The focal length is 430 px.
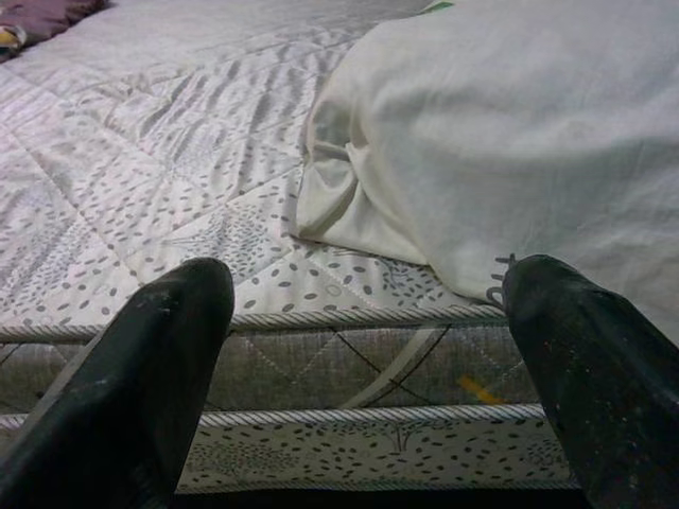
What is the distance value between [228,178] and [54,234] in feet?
0.518

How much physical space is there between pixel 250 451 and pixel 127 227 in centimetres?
21.3

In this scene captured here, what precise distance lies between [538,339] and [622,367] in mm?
23

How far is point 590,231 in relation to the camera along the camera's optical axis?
0.751 ft

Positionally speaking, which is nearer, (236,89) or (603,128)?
(603,128)

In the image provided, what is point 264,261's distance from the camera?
0.322 meters

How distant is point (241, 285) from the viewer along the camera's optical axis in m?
0.304

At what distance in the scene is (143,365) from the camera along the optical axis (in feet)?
0.198

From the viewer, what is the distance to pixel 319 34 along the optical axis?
786mm

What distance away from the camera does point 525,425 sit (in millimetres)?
294

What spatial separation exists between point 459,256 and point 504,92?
0.099 meters

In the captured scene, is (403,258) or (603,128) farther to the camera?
(403,258)

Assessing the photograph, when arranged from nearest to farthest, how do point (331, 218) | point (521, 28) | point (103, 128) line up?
point (521, 28)
point (331, 218)
point (103, 128)

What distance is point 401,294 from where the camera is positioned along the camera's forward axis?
28.7 centimetres

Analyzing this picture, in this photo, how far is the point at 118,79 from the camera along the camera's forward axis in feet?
2.297

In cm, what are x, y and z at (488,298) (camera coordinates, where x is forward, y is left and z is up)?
(26.4, -9.0, -2.7)

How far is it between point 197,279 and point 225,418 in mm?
238

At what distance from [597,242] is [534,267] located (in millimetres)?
167

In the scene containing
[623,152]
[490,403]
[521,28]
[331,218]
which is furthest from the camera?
[331,218]

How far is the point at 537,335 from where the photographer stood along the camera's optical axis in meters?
0.084

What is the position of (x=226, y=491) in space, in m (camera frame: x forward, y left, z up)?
(0.385, 0.103, -0.212)

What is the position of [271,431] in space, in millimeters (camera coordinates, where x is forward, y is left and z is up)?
(306, 50, -125)

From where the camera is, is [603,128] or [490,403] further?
[490,403]
